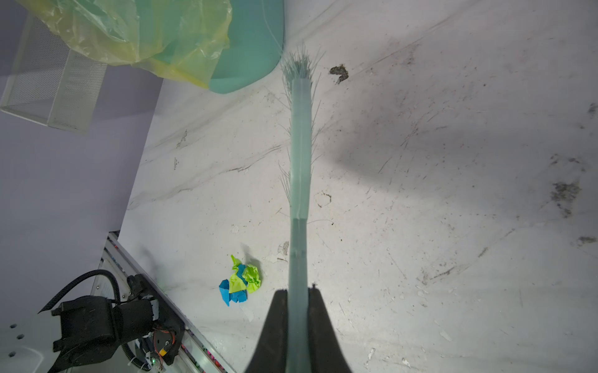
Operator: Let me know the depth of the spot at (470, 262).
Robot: 196mm.
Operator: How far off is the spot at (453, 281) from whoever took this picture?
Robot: 200mm.
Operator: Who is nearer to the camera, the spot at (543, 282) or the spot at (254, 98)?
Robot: The spot at (543, 282).
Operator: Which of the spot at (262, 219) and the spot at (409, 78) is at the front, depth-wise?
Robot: The spot at (409, 78).
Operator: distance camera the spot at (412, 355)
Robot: 207mm.
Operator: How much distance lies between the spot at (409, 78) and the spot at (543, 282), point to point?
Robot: 218mm.
